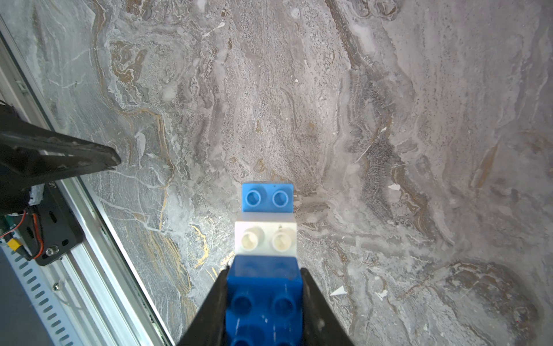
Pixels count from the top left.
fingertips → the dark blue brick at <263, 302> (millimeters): 16
